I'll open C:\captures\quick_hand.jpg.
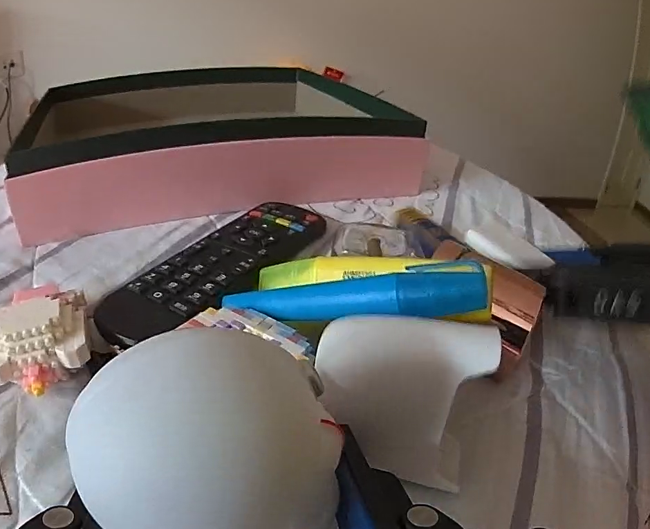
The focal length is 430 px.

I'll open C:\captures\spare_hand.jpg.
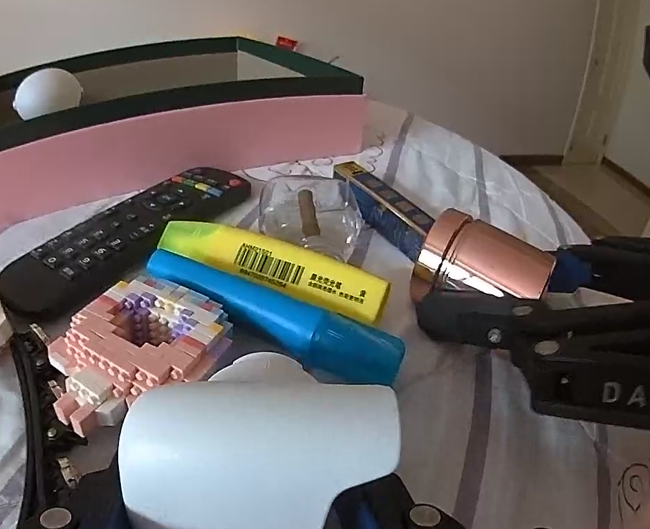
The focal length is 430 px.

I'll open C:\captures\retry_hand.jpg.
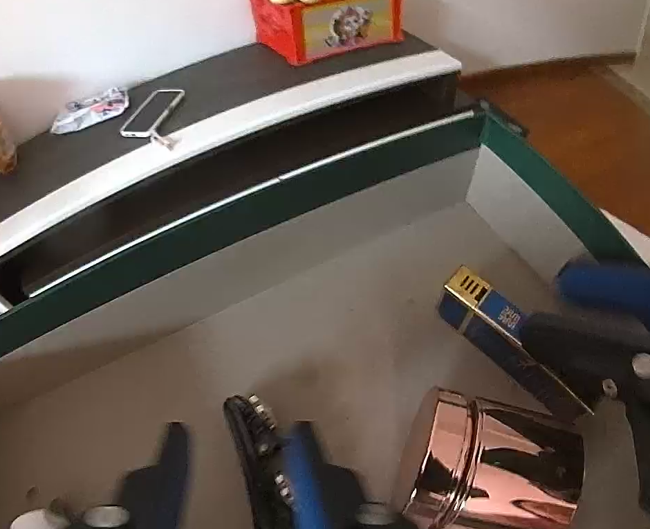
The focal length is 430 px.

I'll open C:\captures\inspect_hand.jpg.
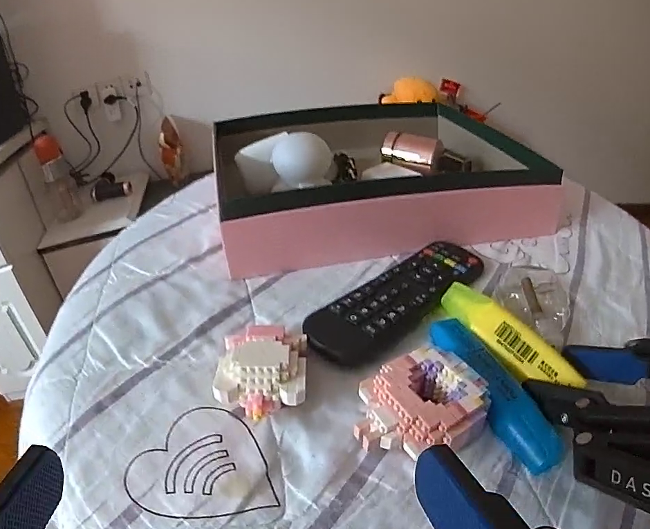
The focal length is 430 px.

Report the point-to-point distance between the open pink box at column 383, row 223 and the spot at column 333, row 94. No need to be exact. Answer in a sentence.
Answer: The distance of the open pink box at column 383, row 223 from the spot at column 333, row 94 is about 119 cm.
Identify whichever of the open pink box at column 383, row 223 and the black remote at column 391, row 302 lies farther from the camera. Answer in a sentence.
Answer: Ranking the open pink box at column 383, row 223 and the black remote at column 391, row 302 by depth, the farther comes out as the open pink box.
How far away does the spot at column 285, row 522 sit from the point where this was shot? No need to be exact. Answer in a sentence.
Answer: The spot at column 285, row 522 appears at a camera distance of 15 cm.
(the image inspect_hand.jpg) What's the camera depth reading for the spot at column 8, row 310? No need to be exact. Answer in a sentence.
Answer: From where the picture was taken, the spot at column 8, row 310 is about 87 cm away.
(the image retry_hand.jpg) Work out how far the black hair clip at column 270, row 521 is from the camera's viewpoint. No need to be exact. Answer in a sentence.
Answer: As far as I can tell, the black hair clip at column 270, row 521 is 12 cm from the camera.
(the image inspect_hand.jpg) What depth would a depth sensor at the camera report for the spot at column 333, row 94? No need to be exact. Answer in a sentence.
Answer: From where the picture was taken, the spot at column 333, row 94 is about 136 cm away.
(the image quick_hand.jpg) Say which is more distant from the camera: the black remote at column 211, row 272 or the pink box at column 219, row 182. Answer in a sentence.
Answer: Between the black remote at column 211, row 272 and the pink box at column 219, row 182, the greater distance from the camera belongs to the pink box.
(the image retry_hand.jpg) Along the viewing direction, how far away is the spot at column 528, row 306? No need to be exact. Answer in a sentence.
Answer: The spot at column 528, row 306 appears at a camera distance of 18 cm.
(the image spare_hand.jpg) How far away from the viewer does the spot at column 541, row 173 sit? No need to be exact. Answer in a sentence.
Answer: The spot at column 541, row 173 sits 260 cm from the camera.
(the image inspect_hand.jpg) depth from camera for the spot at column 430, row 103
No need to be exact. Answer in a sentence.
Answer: The distance from the camera to the spot at column 430, row 103 is 50 cm.
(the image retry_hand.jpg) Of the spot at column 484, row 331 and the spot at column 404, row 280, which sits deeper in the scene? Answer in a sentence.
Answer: Of the spot at column 484, row 331 and the spot at column 404, row 280, the one with the larger depth is the spot at column 404, row 280.
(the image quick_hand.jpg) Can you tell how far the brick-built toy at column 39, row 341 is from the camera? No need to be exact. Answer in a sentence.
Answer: The brick-built toy at column 39, row 341 appears at a camera distance of 12 cm.
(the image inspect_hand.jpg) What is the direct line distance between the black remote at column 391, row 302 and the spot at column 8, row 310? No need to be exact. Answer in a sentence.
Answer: The direct distance between the black remote at column 391, row 302 and the spot at column 8, row 310 works out to 105 cm.
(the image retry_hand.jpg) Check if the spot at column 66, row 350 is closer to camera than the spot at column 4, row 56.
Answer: yes
